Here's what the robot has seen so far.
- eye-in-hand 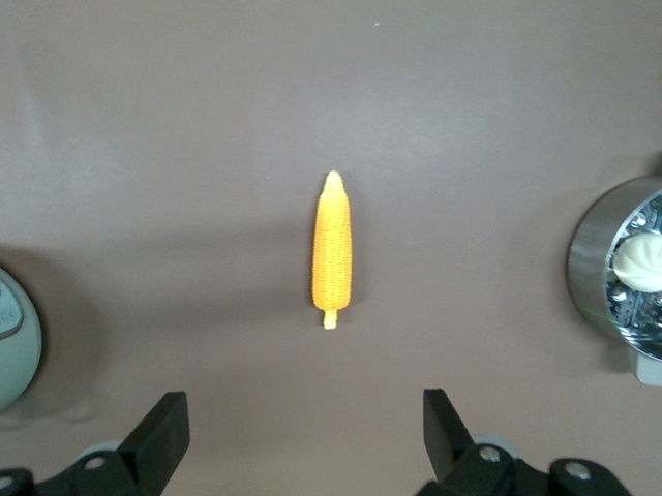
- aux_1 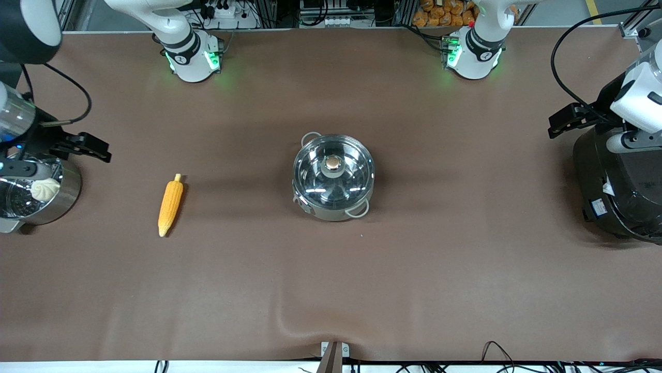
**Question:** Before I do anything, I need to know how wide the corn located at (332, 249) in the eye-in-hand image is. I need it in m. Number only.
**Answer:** 0.051

